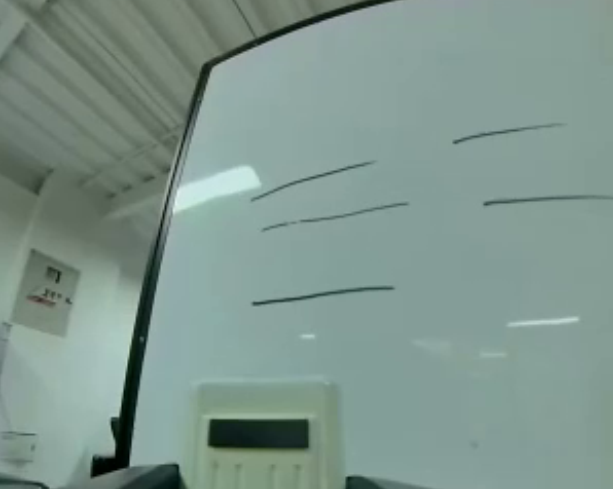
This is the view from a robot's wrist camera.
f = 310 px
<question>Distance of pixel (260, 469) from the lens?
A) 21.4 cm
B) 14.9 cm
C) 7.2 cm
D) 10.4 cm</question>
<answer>C</answer>
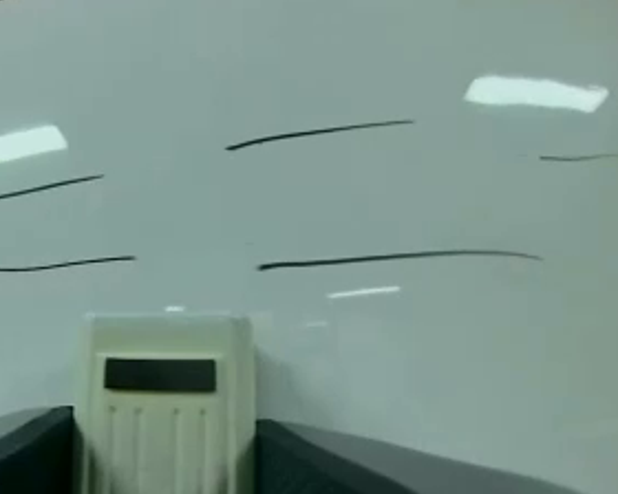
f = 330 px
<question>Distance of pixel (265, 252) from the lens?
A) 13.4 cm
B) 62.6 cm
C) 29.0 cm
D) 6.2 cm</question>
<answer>A</answer>
